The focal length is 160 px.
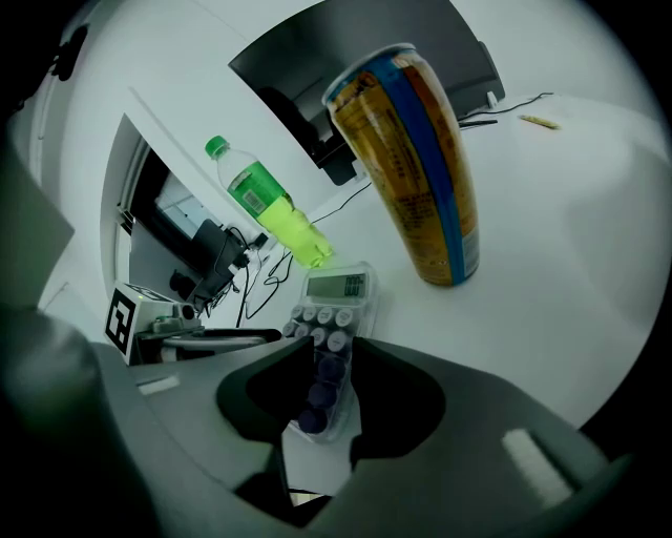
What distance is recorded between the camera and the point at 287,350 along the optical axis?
8.0 centimetres

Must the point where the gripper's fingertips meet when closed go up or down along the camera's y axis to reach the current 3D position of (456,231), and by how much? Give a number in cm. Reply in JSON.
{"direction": "up", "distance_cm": 7.1}

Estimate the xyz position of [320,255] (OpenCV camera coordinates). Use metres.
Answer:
(-0.024, -0.013, 0.250)

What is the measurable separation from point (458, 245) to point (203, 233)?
29.28 inches

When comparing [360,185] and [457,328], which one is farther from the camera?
[360,185]

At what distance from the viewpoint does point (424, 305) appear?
0.384 ft

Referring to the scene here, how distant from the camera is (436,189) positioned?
0.205ft

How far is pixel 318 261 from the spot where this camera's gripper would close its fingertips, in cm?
15.8

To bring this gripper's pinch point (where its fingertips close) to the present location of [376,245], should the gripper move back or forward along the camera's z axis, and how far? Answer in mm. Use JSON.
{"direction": "forward", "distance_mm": 100}

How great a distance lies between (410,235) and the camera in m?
0.093

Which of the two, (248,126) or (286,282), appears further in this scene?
(248,126)

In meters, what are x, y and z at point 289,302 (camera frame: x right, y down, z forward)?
(-0.076, 0.063, 0.249)

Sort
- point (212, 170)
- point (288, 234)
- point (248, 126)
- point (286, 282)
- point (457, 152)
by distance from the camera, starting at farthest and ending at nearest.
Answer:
1. point (212, 170)
2. point (248, 126)
3. point (286, 282)
4. point (288, 234)
5. point (457, 152)

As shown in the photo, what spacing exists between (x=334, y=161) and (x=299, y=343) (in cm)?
47.9

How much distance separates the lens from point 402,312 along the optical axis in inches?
4.93

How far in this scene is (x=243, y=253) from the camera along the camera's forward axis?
1.888ft

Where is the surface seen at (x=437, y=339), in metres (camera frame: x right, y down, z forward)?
(0.071, 0.053, 0.094)

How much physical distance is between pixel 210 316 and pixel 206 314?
117 mm

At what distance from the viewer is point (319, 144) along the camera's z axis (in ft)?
1.042

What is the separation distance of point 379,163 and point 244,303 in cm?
39.4

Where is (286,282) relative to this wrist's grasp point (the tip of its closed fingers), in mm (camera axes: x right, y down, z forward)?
(-89, -17, 194)

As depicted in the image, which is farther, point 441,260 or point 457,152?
point 441,260

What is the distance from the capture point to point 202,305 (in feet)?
2.224

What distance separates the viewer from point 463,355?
0.076 m

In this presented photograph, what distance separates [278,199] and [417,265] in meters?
0.180

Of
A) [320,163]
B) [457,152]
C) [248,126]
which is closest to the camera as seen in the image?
[457,152]

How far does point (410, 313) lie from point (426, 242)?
63mm
